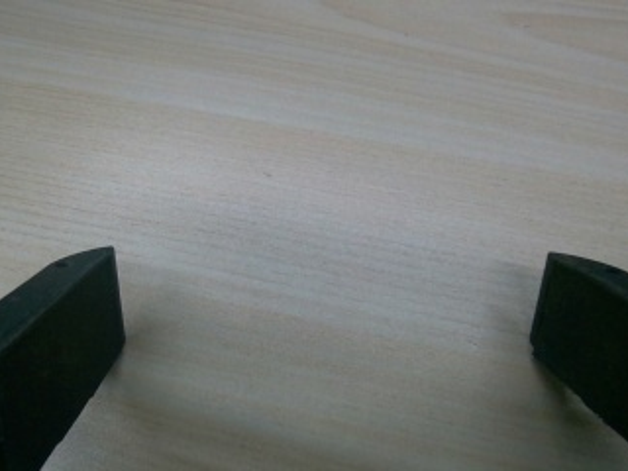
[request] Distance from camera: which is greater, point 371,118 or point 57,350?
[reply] point 371,118
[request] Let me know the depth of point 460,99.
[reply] 16.6 cm
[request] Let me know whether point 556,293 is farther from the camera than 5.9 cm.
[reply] yes
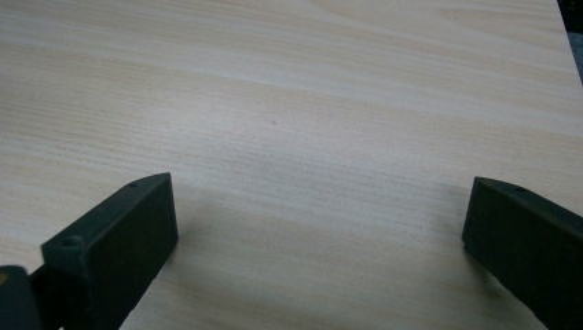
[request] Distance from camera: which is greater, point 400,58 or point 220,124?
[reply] point 400,58
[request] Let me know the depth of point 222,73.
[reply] 15.8 cm
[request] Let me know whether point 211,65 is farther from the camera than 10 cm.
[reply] yes
